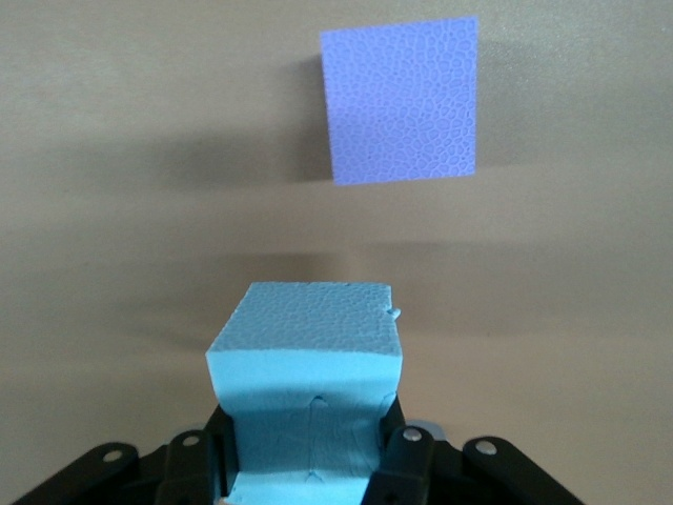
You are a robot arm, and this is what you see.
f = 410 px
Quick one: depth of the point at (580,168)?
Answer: about 22.5 centimetres
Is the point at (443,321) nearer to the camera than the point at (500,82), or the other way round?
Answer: the point at (500,82)
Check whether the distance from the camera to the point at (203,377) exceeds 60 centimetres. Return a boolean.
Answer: false
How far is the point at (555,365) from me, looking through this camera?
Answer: about 27.1 centimetres
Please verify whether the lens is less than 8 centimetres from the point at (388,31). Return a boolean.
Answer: false
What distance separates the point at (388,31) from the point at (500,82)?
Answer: about 8.9 centimetres
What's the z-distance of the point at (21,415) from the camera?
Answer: about 30.5 centimetres
